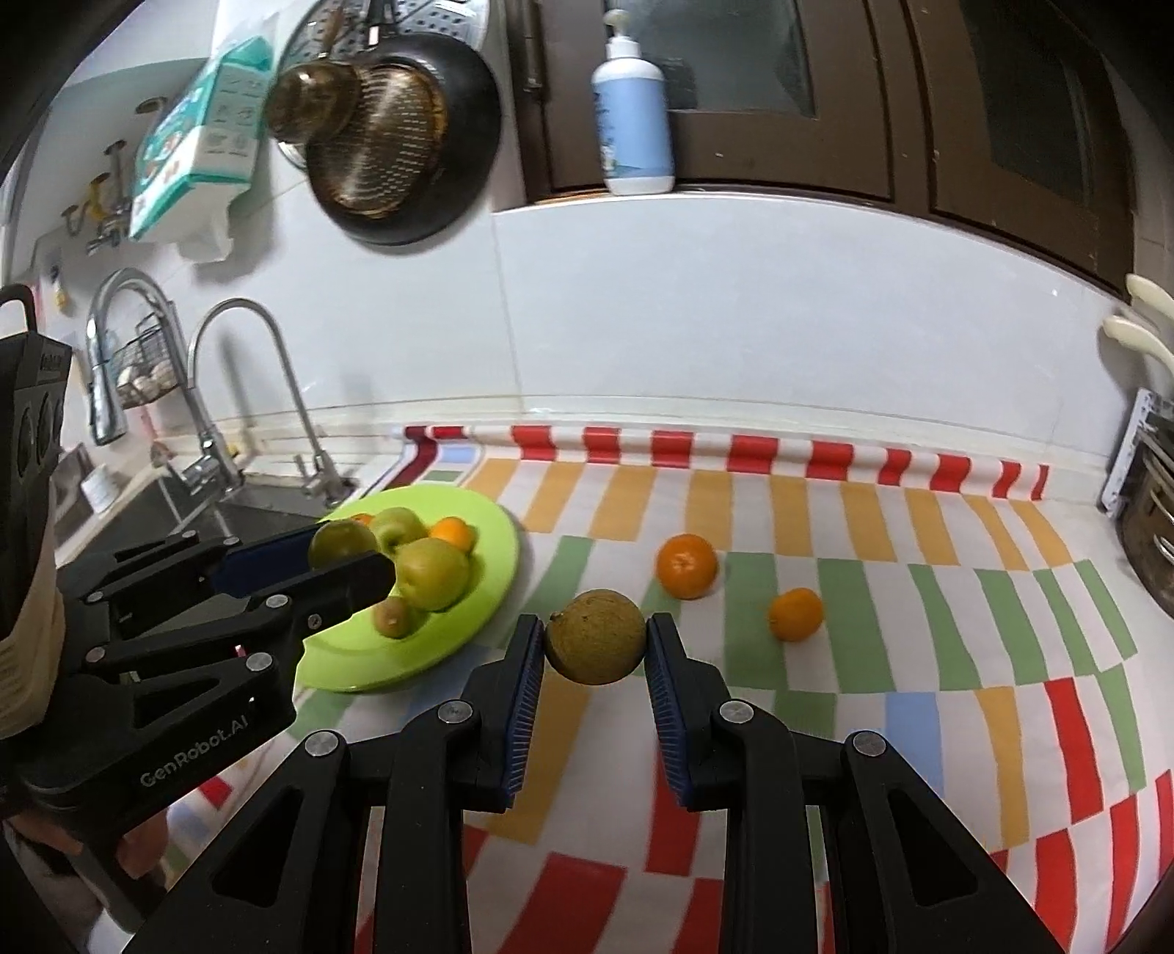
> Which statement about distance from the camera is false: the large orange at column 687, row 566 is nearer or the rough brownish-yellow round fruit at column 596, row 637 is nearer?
the large orange is nearer
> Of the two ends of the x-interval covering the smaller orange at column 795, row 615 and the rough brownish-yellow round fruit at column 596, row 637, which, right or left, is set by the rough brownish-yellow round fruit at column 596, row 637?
left
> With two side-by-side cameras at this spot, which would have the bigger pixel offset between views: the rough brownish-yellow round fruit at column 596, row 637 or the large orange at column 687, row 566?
the rough brownish-yellow round fruit
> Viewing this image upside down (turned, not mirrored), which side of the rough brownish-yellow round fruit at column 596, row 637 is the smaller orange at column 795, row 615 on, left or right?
left
